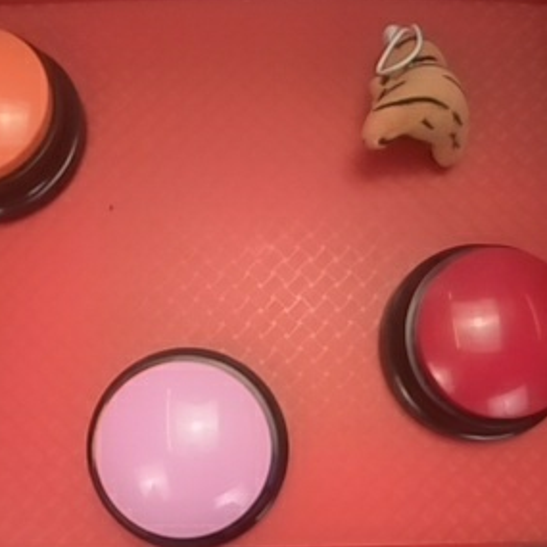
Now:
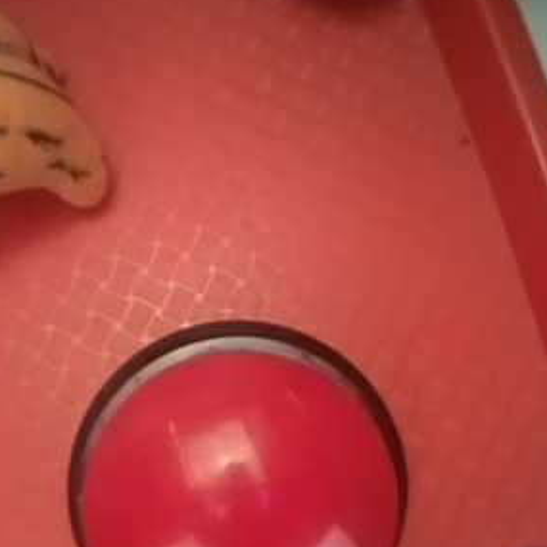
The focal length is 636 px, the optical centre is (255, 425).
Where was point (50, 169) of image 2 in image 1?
[449, 136]
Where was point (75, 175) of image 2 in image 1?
[454, 145]
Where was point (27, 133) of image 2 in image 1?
[453, 113]
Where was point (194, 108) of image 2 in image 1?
[508, 138]
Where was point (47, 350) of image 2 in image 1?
[388, 235]
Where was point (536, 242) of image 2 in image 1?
out of view
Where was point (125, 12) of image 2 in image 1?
[485, 76]
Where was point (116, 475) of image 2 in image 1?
[445, 291]
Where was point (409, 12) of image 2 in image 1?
out of view
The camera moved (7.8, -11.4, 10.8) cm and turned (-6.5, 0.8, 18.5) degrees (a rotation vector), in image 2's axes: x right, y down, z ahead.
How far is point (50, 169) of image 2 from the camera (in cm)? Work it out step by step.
Match in image 1: (449, 136)
Lens distortion: too large to triangulate
Estimated depth ≈ 14.3 cm
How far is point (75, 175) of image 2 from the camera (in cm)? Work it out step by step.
Match in image 1: (454, 145)
Lens distortion: too large to triangulate
Estimated depth ≈ 15.0 cm
